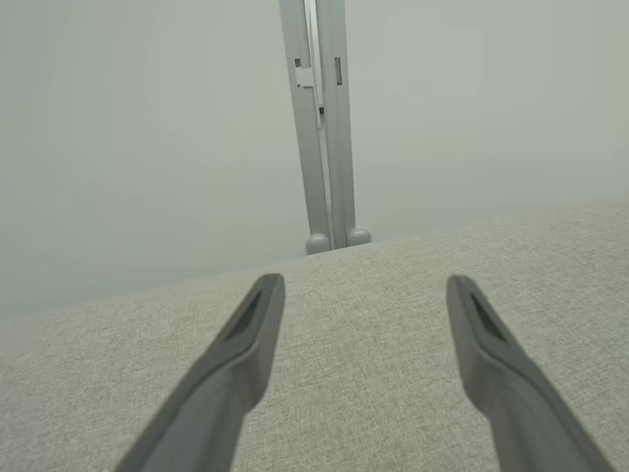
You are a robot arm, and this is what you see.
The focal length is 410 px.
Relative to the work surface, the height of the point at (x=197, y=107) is 3.9 inches.
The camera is 6.5 inches above the work surface.
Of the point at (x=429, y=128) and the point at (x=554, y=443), the point at (x=554, y=443) is higher.
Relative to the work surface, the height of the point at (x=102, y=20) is 8.1 inches.
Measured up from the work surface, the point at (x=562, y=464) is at 4.2 inches.
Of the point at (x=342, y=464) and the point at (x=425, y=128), the point at (x=425, y=128) is higher.
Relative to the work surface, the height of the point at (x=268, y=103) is 3.7 inches.
